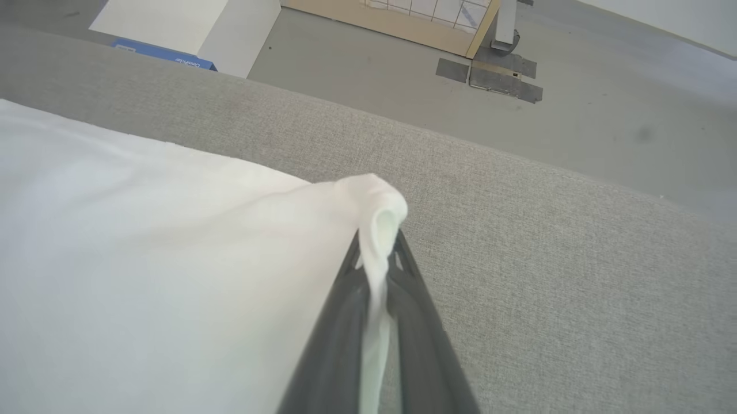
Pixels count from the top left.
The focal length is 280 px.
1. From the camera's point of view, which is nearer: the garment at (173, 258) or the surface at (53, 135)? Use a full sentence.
Depth-wise, of the garment at (173, 258) and the surface at (53, 135), the nearer is the garment at (173, 258).
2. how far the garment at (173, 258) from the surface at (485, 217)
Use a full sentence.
A straight line from the garment at (173, 258) to the surface at (485, 217) would be 0.193 m long.
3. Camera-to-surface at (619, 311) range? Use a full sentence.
From the look of it, the surface at (619, 311) is 0.179 m from the camera.
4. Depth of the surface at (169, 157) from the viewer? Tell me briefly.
The surface at (169, 157) sits 0.186 m from the camera.
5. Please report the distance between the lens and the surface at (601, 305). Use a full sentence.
In this image, the depth of the surface at (601, 305) is roughly 0.179 m.
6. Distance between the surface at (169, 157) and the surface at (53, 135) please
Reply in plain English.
Straight-line distance, the surface at (169, 157) to the surface at (53, 135): 0.089 m.
